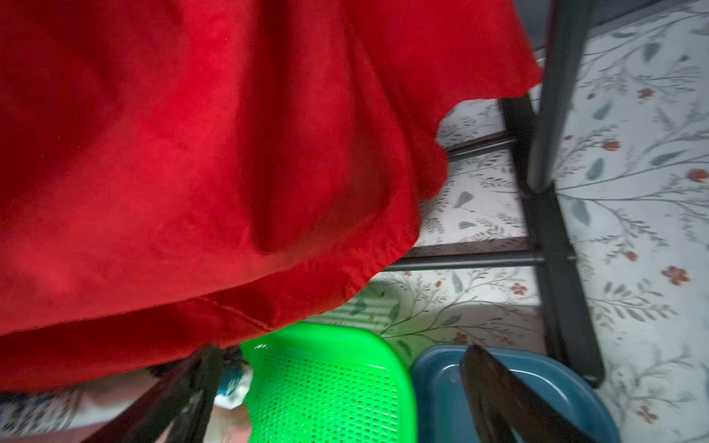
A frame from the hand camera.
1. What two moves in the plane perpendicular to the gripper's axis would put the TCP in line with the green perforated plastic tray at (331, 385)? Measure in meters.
Left 0.021 m / down 0.288 m
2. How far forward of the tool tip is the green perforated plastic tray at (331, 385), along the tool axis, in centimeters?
16.5 cm
